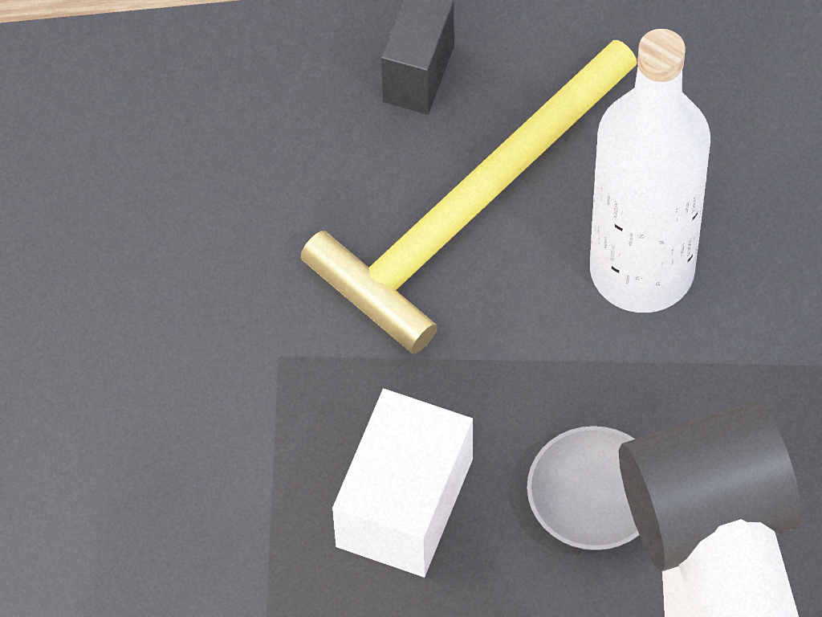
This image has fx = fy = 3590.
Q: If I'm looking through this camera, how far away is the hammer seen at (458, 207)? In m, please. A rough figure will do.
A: 2.6 meters or so.
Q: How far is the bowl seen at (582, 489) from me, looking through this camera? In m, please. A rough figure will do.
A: 2.5 meters, roughly.
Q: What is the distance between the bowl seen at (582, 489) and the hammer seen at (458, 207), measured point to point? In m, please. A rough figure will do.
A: Approximately 0.2 meters.
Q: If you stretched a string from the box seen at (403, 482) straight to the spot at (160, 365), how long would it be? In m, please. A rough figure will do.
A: Approximately 0.2 meters.
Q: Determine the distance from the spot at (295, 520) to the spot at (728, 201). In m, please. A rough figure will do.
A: About 0.4 meters.
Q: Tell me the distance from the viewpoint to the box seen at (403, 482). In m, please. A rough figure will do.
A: I'd estimate 2.4 meters.
